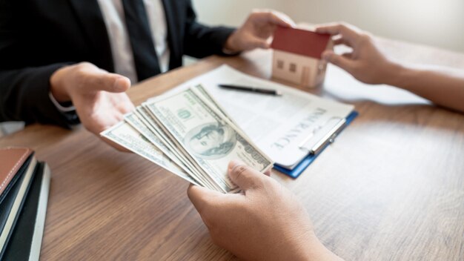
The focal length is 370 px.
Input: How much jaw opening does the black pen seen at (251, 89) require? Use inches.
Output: 0.4in.
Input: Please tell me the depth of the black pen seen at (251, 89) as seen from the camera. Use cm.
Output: 79.2cm.
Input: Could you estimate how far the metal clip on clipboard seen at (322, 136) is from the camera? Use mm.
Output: 649mm.
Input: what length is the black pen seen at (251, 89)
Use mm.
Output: 135mm.
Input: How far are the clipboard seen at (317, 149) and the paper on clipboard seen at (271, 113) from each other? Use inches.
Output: 5.7in.
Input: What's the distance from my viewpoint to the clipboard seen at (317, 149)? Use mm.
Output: 610mm.
